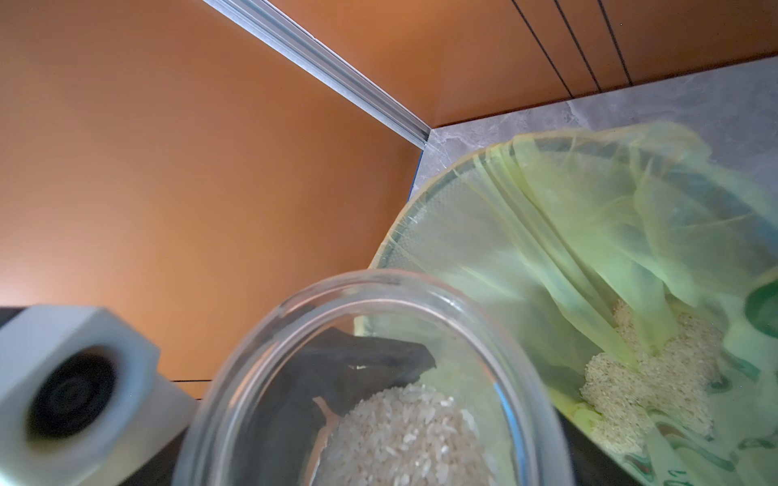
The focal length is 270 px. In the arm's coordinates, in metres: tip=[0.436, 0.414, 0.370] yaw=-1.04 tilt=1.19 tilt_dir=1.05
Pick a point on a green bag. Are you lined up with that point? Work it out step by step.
Green bag: at (563, 221)
Spot straight below the gripper: (627, 391)
Error right in the picture ≈ 0.039 m, after correcting for the viewing angle (in raw pixels, the point is left of the landing spot)
Error up in the picture ≈ 0.093 m
Picture right, in the arm's axes = (cos(yaw), sin(yaw)) = (cos(-1.04), sin(-1.04)) = (0.506, -0.862)
Picture up, in the arm's axes = (-sin(yaw), cos(yaw)) = (0.862, 0.506)
Move = error right × picture right + error up × picture up = 0.039 × (0.506, -0.862) + 0.093 × (0.862, 0.506) = (0.100, 0.013) m
Target = tip + move = (0.436, 0.414) + (0.100, 0.013) = (0.536, 0.427) m
Length of the move = √(0.100² + 0.013²) = 0.101 m
Lined up (within 0.02 m)? 0.101 ≥ 0.02, so no
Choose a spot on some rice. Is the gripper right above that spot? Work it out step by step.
Rice: at (409, 441)
Spot straight below the gripper: (627, 391)
Error right in the picture ≈ 0.010 m, after correcting for the viewing angle (in raw pixels, the point is left of the landing spot)
Error up in the picture ≈ -0.012 m
Picture right, in the arm's axes = (cos(yaw), sin(yaw)) = (cos(-1.04), sin(-1.04)) = (0.506, -0.862)
Picture up, in the arm's axes = (-sin(yaw), cos(yaw)) = (0.862, 0.506)
Move = error right × picture right + error up × picture up = 0.010 × (0.506, -0.862) + (-0.012) × (0.862, 0.506) = (-0.005, -0.015) m
Target = tip + move = (0.436, 0.414) + (-0.005, -0.015) = (0.431, 0.399) m
Length of the move = √((-0.005)² + (-0.015)²) = 0.016 m
Lined up (within 0.02 m)? 0.016 < 0.02, so yes
